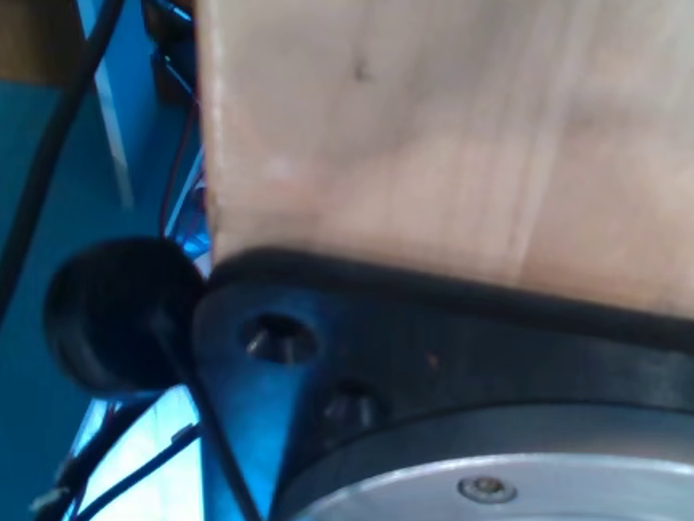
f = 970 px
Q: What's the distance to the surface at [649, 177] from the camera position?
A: 108mm.
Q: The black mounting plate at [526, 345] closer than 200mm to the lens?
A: Yep.
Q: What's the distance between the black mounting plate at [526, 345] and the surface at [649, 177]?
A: 28mm.
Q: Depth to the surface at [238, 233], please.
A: 126mm.
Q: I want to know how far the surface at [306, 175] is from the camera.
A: 117mm.
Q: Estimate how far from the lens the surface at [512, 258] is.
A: 121mm.
